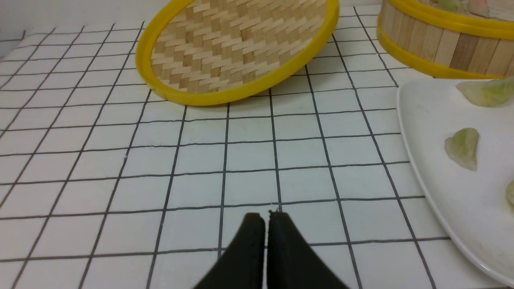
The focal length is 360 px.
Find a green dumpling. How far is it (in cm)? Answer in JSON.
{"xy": [488, 93], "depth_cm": 35.4}
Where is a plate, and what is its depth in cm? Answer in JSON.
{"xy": [464, 193], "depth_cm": 28.6}
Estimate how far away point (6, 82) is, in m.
0.46
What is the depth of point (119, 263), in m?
0.26
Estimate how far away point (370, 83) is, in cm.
41.6
